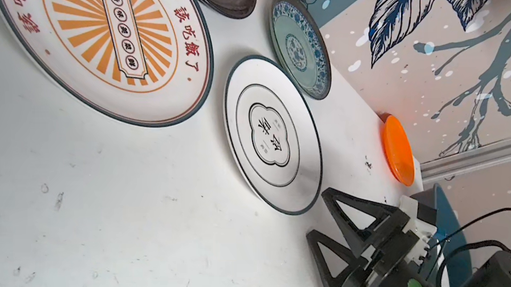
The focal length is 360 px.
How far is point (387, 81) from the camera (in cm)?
72.1
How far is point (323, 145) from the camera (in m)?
0.54
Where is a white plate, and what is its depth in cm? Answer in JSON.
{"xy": [268, 117], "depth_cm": 43.6}
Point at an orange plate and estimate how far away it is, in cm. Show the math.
Position in the image: (396, 139)
Endpoints: (387, 116), (407, 185)
Size in pixels = √((407 − 387)² + (185 − 116)²) = 72 px
Actual size ≈ 14.9 cm
Depth = focal length × actual size / size in pixels = 360 × 14.9 / 72 = 74.5 cm
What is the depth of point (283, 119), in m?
0.46
